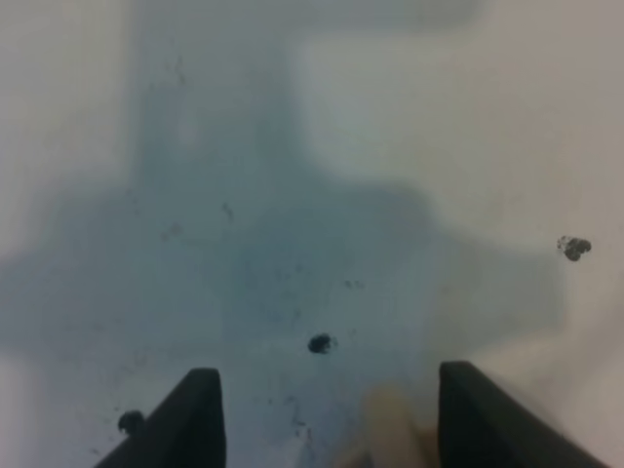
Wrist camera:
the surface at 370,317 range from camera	16.9 centimeters
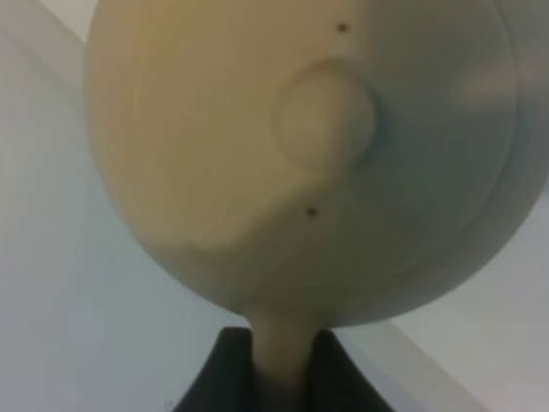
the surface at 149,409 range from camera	34.3 centimeters
